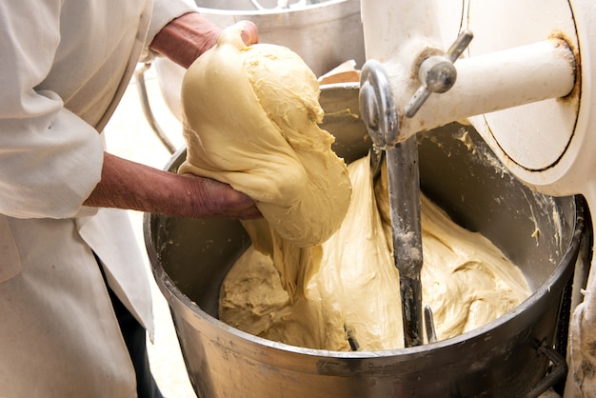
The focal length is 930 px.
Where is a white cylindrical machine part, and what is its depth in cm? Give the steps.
Location: (495, 85)
Endpoints: (400, 121), (573, 58)
Size in pixels = sqrt((573 - 400)**2 + (121 - 58)**2) = 184 px
Real size ~ 21.1 cm
Distance from the camera = focal length * real size / size in pixels = 930 * 21.1 / 184 = 106.6 cm
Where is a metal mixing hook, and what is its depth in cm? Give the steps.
Location: (400, 191)
Endpoints: (371, 60), (420, 343)
Size in pixels = sqrt((420 - 371)**2 + (343 - 60)**2) = 287 px
Real size ~ 37.1 cm
Distance from the camera = focal length * real size / size in pixels = 930 * 37.1 / 287 = 120.2 cm
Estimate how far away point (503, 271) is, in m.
1.760
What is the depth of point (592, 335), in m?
1.173
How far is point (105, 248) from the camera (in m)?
1.558
